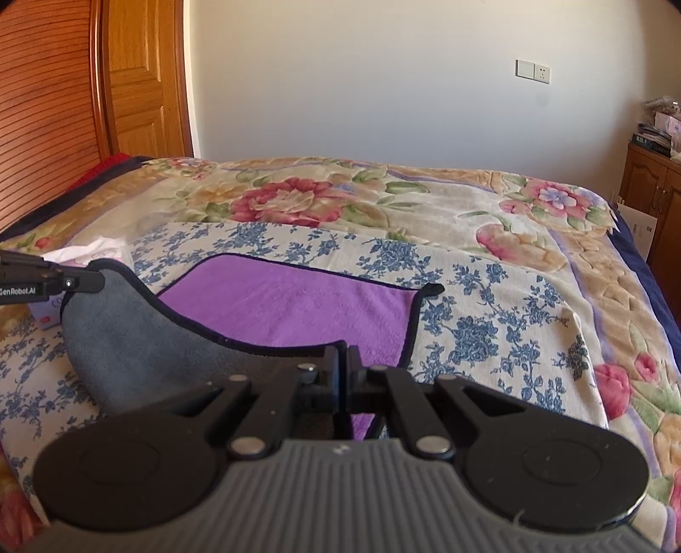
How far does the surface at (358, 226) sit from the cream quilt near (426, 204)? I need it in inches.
6.5 inches
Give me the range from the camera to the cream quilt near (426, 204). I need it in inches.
24.0 inches
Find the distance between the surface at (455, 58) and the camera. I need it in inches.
43.2 inches
